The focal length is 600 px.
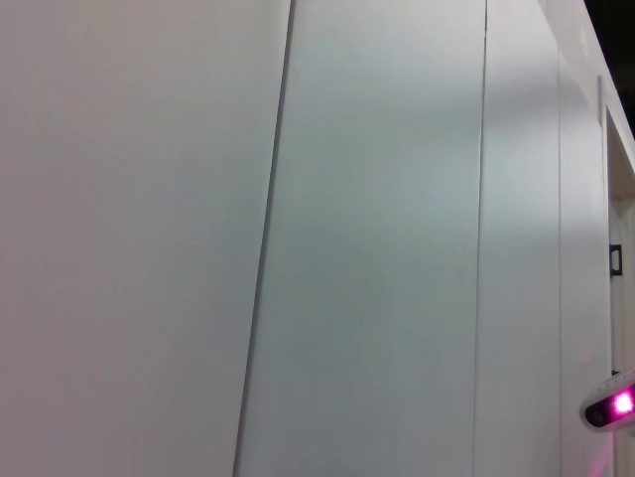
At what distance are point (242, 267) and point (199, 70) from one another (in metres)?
0.116

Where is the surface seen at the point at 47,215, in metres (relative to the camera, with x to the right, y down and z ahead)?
(-0.115, -0.011, 0.266)

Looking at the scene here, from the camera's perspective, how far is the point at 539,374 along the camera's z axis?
0.894 m

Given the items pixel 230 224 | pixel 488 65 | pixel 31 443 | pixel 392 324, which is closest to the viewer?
pixel 31 443

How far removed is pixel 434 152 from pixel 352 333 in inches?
8.84

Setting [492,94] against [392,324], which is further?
[492,94]

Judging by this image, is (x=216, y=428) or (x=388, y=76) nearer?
(x=216, y=428)

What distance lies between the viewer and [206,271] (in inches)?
13.42

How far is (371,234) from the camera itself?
0.491m

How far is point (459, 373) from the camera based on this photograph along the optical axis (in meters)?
0.641

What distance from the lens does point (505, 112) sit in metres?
0.782

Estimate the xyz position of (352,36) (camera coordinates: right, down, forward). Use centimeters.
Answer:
(3.2, -15.9, 47.1)

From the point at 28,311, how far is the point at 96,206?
0.057m

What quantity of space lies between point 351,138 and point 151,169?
19.8 centimetres

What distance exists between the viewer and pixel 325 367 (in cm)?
43.4

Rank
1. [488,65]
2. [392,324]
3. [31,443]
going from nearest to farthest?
[31,443] < [392,324] < [488,65]

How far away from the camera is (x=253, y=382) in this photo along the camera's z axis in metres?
0.370

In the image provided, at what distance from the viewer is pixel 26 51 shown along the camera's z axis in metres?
0.261

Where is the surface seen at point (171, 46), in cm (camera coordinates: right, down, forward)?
(-7.4, -10.4, 32.4)

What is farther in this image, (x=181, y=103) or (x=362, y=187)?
(x=362, y=187)

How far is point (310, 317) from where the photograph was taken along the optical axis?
1.374 ft

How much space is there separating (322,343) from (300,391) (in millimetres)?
40

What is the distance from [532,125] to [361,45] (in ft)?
1.609
